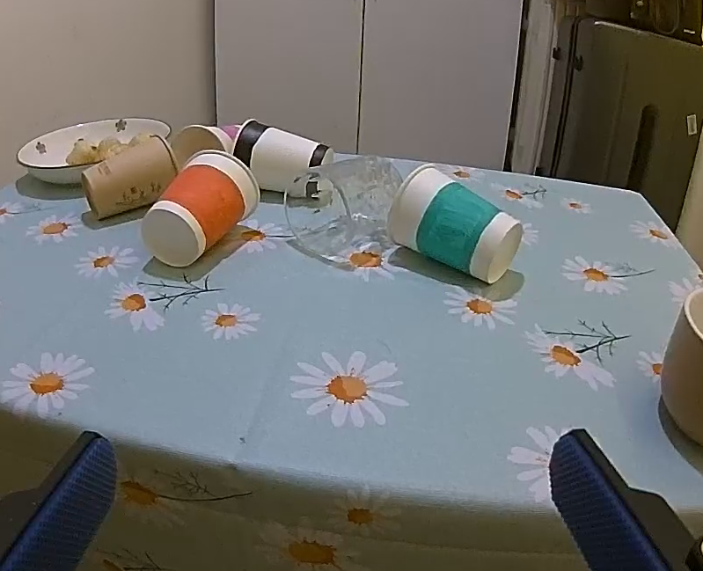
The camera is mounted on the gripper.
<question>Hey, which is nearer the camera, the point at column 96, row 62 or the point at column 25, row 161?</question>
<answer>point at column 25, row 161</answer>
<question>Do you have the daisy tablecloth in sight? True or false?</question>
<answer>True</answer>
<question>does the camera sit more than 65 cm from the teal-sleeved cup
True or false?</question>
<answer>False</answer>
